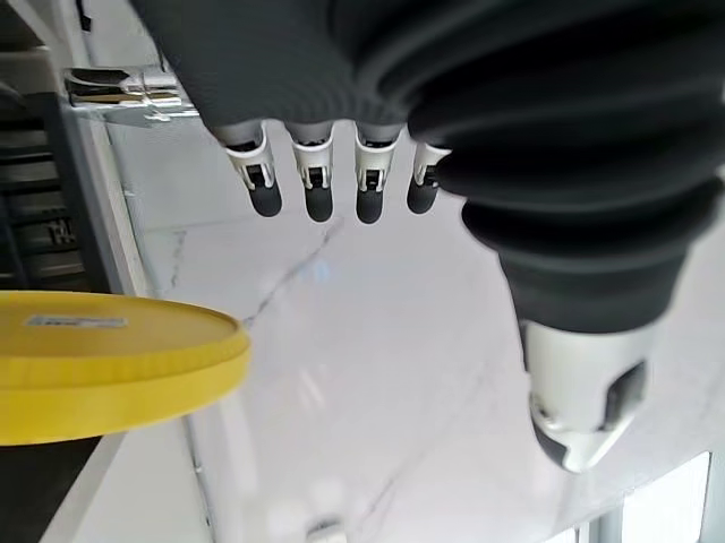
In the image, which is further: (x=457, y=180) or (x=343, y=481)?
(x=343, y=481)

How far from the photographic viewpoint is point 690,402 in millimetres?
965

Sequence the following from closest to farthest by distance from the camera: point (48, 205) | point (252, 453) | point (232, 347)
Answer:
point (232, 347) < point (48, 205) < point (252, 453)

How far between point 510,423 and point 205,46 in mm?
842

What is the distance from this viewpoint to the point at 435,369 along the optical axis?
2.242 ft

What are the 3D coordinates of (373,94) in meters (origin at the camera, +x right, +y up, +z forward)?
(0.001, 0.038, 0.067)

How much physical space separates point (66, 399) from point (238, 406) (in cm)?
47.6

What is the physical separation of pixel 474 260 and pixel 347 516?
537 millimetres

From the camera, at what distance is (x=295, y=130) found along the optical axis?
10.8cm

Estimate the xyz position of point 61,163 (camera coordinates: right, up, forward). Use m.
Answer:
(-0.271, 0.115, 0.312)

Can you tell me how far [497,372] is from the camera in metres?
0.732

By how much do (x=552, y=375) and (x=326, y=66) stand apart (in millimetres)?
86

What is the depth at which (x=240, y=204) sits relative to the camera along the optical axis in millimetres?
526

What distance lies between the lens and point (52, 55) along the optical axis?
0.308 meters

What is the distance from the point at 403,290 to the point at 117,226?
426 mm

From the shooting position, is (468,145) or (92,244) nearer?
(468,145)

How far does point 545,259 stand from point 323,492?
0.691 m

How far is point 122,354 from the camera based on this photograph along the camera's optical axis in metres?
0.144

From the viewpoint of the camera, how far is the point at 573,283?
69 mm

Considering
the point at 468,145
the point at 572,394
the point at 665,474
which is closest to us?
the point at 468,145

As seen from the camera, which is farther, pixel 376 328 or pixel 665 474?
pixel 665 474

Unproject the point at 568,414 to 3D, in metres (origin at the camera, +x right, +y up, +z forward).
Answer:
(0.055, -0.034, 0.098)

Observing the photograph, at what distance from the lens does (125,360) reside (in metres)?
0.142
